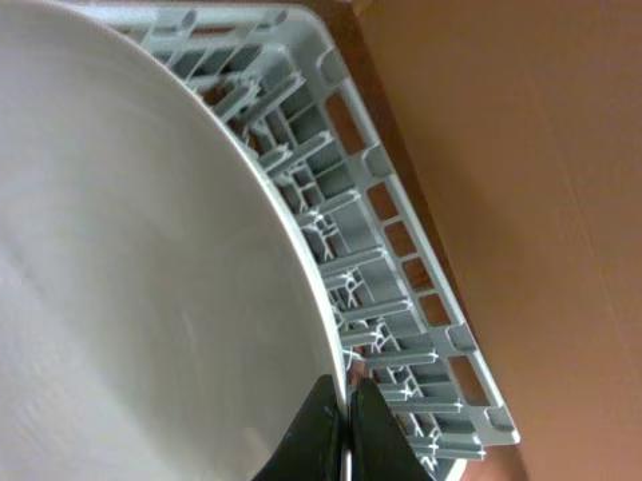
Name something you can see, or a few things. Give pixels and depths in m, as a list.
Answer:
- pale round plate [88, 267]: 0.128 m

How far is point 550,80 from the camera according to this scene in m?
0.426

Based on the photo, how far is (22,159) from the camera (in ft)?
0.409

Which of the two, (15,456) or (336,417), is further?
(15,456)

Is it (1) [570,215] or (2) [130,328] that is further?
(1) [570,215]

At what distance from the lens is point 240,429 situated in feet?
0.393

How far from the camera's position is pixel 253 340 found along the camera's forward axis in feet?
0.374

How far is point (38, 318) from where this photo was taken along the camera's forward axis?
0.430ft

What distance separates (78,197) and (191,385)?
0.062 meters

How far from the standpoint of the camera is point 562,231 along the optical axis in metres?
0.437

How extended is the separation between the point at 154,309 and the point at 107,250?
22 millimetres

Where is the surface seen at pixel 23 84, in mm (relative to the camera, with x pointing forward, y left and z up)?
(118, 79, 42)

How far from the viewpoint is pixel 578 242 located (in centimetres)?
42.6

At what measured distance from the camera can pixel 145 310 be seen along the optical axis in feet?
0.413

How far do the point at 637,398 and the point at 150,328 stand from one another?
471 millimetres

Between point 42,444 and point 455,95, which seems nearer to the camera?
point 42,444

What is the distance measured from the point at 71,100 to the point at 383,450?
11.4 centimetres

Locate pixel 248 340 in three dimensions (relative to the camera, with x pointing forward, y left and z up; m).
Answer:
(0.115, 0.019, -0.026)
